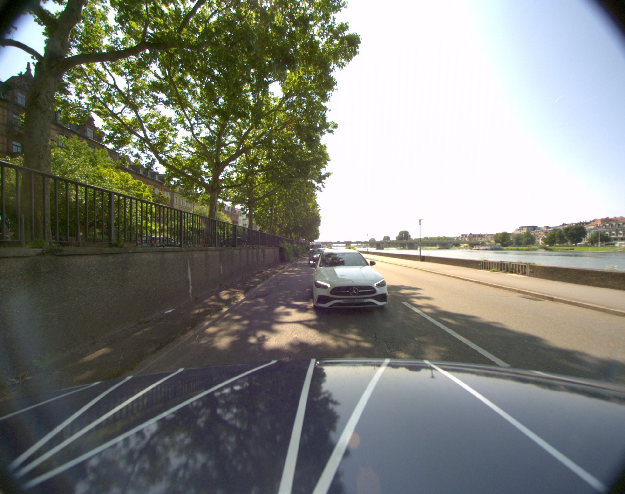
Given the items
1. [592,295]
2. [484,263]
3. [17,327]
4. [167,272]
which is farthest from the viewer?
[484,263]

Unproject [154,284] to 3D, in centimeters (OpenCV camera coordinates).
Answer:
(-339, 75, 467)

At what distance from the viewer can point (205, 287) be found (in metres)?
6.76

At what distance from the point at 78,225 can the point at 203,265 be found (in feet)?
11.5

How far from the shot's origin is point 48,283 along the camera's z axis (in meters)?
2.83

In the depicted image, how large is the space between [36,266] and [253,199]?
27.7 metres

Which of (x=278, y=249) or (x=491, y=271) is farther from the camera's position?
(x=278, y=249)

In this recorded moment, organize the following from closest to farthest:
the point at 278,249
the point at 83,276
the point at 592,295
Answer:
the point at 83,276
the point at 592,295
the point at 278,249

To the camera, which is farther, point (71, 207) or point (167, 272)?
point (167, 272)

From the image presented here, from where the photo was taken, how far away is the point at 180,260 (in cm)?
556

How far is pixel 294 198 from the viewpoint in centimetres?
2185

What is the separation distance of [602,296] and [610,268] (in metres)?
2.77

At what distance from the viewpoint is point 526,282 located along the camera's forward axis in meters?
9.59

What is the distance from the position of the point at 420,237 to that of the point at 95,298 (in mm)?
21763

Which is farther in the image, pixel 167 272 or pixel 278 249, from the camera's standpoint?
pixel 278 249

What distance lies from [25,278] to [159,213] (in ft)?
8.90

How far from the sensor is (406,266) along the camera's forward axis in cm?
1719

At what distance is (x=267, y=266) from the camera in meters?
15.1

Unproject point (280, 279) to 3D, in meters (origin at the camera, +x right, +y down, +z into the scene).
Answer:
(-1.81, 1.59, 11.83)

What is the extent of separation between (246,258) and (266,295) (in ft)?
11.3

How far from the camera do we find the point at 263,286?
29.9 ft

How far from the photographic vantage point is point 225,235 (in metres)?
8.71

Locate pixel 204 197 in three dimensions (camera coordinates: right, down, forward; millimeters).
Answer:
(-12795, -6106, 25782)
